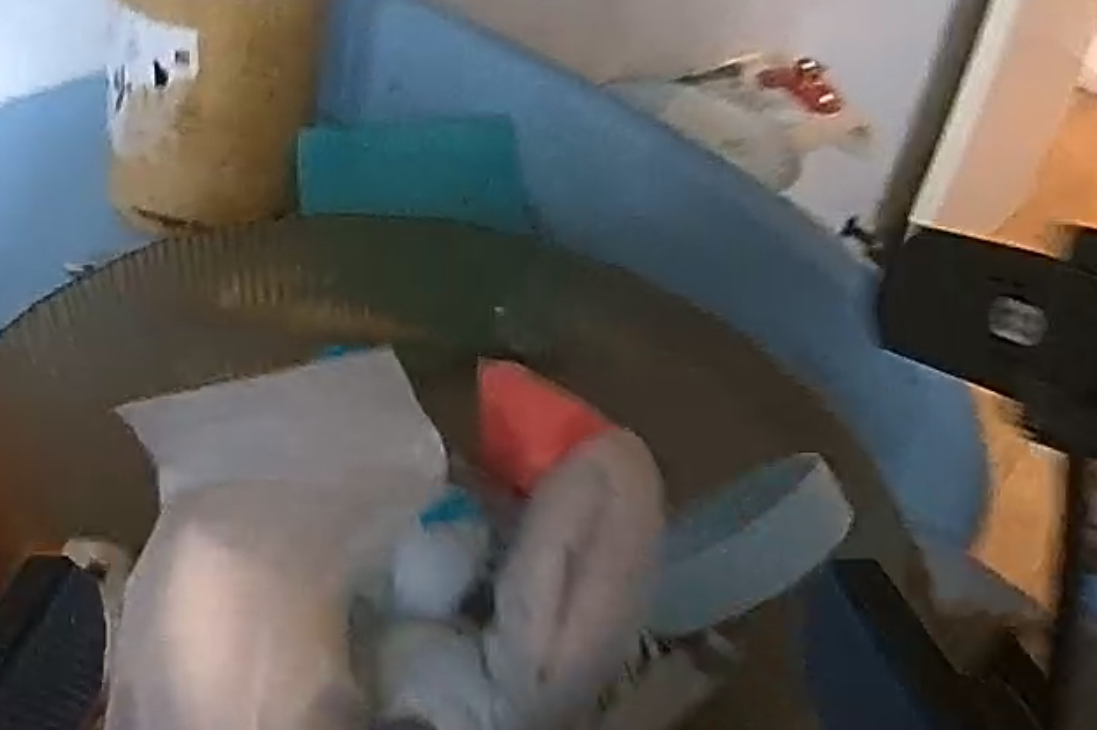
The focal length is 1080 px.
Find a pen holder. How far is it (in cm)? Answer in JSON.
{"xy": [215, 72], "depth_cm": 40.4}
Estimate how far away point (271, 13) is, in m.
0.401
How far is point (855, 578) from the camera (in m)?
0.103
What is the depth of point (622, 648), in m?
0.233
